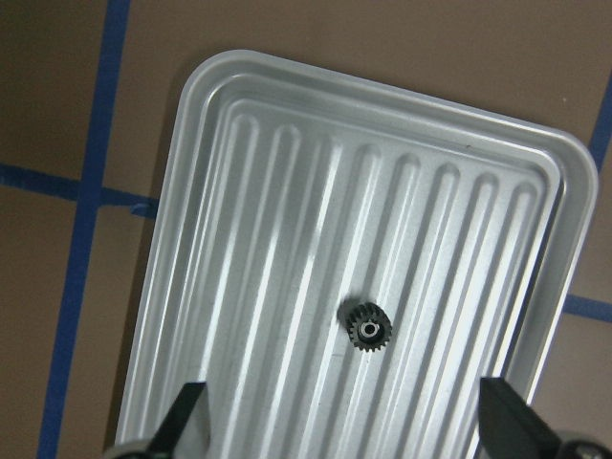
From the lens, the spot at (x=541, y=412) is about 24.1 centimetres away.
The spot at (x=574, y=329) sits 23.5 centimetres from the camera.
Looking through the camera, the spot at (x=442, y=119) is about 21.2 centimetres away.
Going straight from the spot at (x=442, y=119) to the spot at (x=302, y=388) covers 15.3 centimetres.
